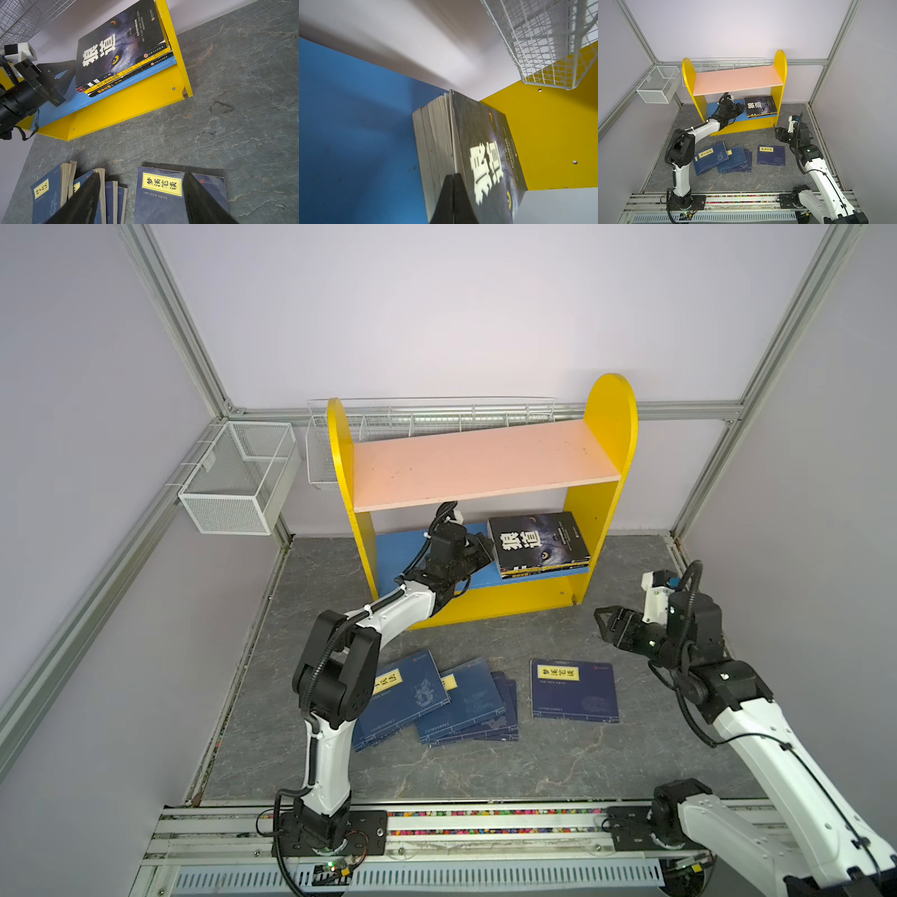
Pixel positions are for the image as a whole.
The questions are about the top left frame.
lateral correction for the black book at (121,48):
left
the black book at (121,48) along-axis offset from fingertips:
0.215 m
